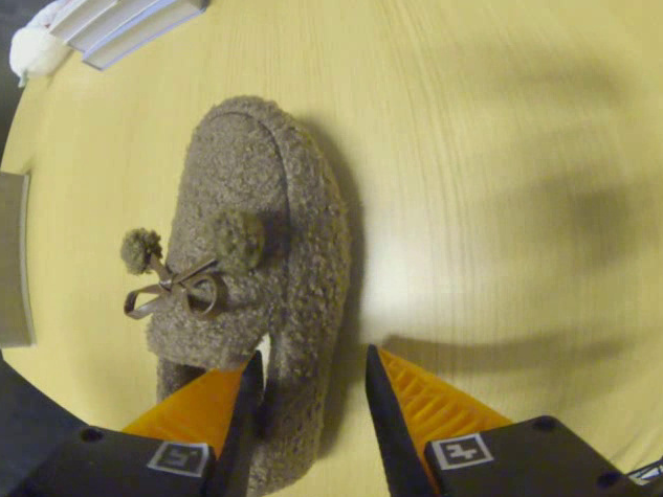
How far away does pixel (279,72) sit from the point where this was shot? (in centimetres) Roughly is fine.
about 20 cm
Pixel (117,12) or pixel (387,99), farther from camera?
pixel (117,12)
What depth would a depth sensor at the camera report for pixel (334,464)? (in centimetres) Roughly is fine.
about 18 cm
In three-dimensional space, how far apart are pixel (529,185) and pixel (310,367)? (in centimetres) Roughly is fine.
about 15 cm
